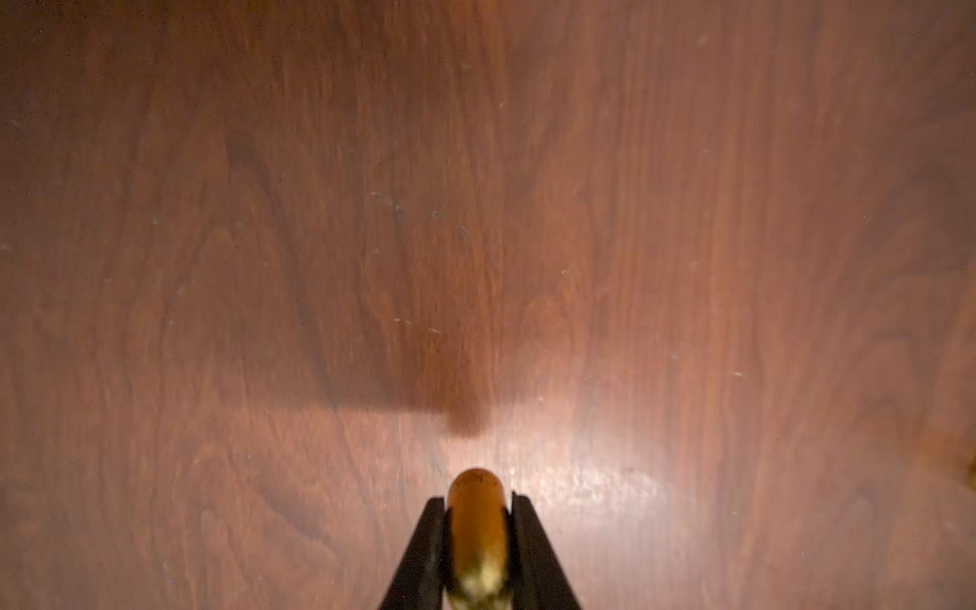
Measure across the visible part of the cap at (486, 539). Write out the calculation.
Actual span ~ 1.3 cm
Edges: (449, 539), (509, 539)
Apparent span = 509 - 449 = 60 px
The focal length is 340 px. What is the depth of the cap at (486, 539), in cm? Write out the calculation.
Depth = focal length * actual span / apparent span = 340 * 1.3 / 60 = 7.4 cm
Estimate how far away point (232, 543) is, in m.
0.130
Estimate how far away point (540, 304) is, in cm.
12.0
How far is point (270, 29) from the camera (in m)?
0.103
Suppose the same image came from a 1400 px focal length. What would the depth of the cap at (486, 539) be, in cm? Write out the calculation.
Depth = focal length * actual span / apparent span = 1400 * 1.3 / 60 = 30.3 cm
